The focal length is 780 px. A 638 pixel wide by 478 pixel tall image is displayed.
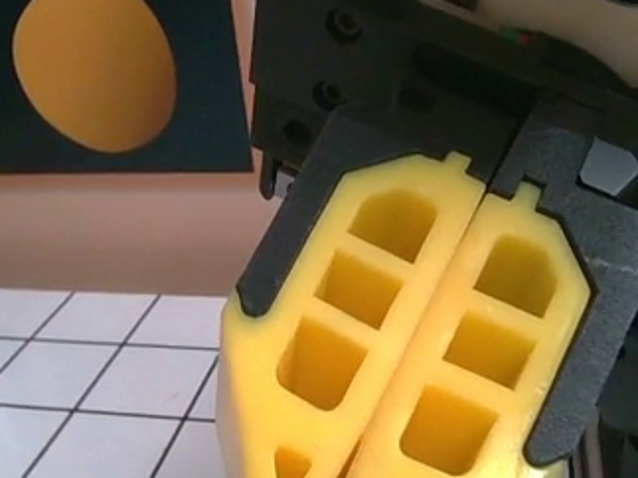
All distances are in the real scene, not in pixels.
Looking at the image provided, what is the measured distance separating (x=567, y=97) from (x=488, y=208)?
2.5cm

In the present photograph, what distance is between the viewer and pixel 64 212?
0.882m

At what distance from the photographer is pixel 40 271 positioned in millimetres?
922

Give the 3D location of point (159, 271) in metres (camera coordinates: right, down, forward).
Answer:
(-0.181, 0.037, 0.882)

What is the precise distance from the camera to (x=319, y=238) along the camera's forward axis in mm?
116

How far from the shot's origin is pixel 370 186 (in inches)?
4.72

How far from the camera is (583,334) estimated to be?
10.9 cm

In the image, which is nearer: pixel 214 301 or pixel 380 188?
pixel 380 188

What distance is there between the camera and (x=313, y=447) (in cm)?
10.2

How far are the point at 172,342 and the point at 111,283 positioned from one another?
20.2 centimetres

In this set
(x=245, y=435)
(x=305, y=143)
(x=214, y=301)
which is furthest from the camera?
(x=214, y=301)

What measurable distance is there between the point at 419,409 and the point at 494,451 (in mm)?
12

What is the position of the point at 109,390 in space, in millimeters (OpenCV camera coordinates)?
(-182, 132, 674)

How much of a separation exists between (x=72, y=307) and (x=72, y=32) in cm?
27.8

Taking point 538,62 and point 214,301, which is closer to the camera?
point 538,62

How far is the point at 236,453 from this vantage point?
106 millimetres

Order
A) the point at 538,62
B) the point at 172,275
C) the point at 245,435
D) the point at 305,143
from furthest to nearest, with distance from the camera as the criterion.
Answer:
the point at 172,275, the point at 305,143, the point at 538,62, the point at 245,435

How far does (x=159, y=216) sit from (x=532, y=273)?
0.768 meters

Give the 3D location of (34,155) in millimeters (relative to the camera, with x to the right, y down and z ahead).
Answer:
(-311, -91, 859)

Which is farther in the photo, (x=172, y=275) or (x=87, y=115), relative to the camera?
(x=172, y=275)

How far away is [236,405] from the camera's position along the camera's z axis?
0.346ft

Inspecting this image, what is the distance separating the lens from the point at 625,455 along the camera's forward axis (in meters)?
0.471

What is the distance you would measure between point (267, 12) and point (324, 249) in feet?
0.161
